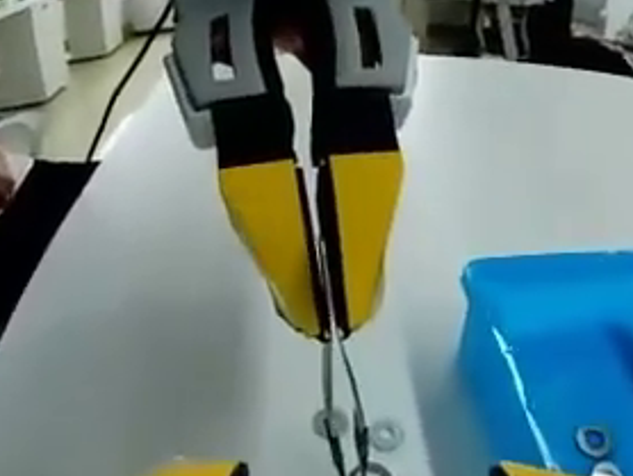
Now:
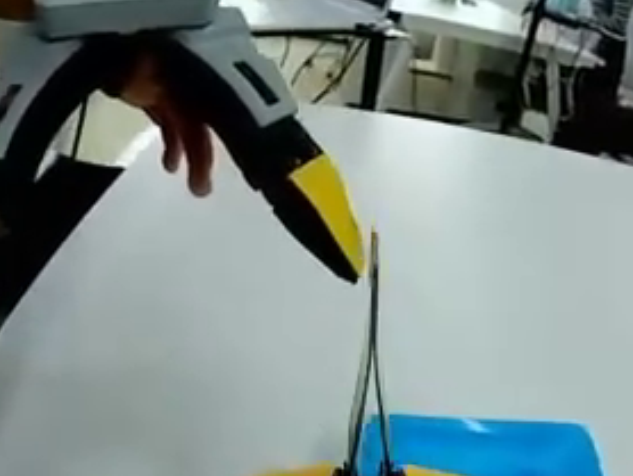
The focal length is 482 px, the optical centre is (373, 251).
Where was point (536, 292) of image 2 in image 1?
[558, 176]
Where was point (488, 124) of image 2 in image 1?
hidden
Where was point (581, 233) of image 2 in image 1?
[581, 128]
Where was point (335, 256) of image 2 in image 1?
moved
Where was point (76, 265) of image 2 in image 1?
[96, 220]
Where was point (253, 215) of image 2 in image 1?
hidden
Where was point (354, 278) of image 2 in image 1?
moved
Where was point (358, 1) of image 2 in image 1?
out of view
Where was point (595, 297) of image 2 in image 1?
[612, 175]
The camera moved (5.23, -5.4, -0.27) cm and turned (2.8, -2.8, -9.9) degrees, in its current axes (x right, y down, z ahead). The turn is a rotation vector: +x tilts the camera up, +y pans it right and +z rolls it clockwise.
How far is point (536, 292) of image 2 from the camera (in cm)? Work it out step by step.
Same point in image 1: (558, 176)
Lens distortion: too large to triangulate
Estimated depth ~ 41.0 cm
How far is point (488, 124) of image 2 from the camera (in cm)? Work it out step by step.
Same point in image 1: hidden, so can't triangulate
Estimated depth ~ 257.8 cm
